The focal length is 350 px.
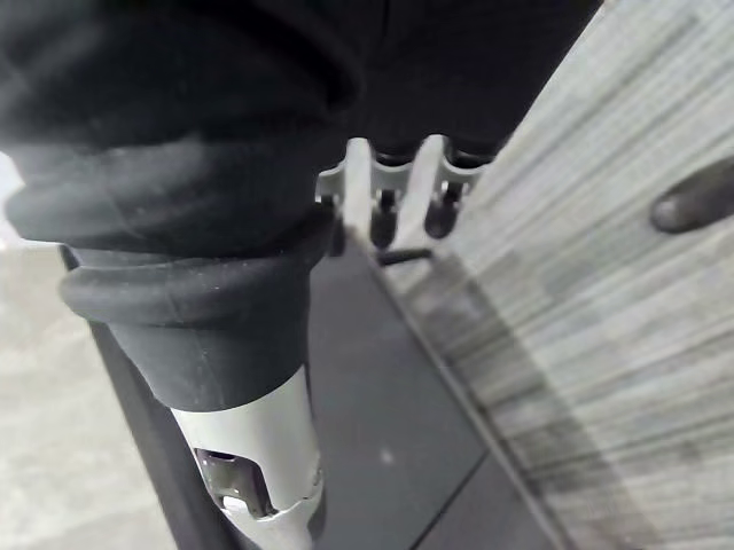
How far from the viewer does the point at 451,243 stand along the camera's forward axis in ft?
2.251

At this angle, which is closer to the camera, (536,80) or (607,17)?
(536,80)

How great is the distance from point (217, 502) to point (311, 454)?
0.022m

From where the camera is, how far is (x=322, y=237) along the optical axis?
0.220ft

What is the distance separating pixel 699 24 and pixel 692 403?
0.508m

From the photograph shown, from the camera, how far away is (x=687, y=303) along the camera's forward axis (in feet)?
1.571

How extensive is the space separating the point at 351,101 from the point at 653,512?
79.3 cm

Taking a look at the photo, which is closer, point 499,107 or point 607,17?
point 499,107

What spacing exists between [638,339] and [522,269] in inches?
7.68

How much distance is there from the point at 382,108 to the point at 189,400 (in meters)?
0.079

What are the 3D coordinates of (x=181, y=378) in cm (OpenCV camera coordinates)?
(-3.1, 1.6, 6.1)

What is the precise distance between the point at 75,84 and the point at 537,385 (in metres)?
0.724

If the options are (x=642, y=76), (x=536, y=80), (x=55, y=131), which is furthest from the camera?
(x=642, y=76)

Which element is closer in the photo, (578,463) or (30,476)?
(30,476)

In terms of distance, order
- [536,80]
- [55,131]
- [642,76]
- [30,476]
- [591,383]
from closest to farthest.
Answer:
1. [55,131]
2. [536,80]
3. [30,476]
4. [642,76]
5. [591,383]

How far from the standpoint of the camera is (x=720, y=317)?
1.507ft

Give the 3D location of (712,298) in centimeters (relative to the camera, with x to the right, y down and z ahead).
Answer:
(48.0, 1.3, 46.1)

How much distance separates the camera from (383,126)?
0.096 m

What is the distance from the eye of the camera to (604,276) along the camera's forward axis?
1.756 ft

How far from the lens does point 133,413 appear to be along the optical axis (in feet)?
0.887

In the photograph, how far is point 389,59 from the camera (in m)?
0.067

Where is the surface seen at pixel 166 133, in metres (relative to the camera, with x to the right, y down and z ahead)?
(-0.023, -0.019, 0.042)

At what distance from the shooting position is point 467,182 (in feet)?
0.511
